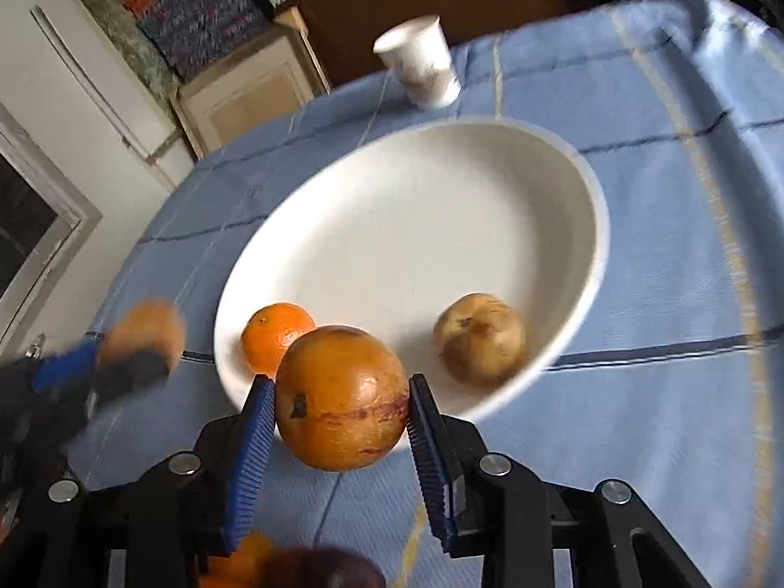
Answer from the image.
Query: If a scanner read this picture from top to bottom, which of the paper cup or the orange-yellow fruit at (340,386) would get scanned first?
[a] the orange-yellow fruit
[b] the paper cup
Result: b
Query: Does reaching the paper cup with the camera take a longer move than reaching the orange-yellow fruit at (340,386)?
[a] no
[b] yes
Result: b
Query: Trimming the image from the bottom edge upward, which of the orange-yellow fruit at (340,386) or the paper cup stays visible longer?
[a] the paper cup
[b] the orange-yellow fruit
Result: a
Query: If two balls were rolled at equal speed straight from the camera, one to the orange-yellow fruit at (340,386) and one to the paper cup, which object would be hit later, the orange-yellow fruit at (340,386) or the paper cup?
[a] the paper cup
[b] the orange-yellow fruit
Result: a
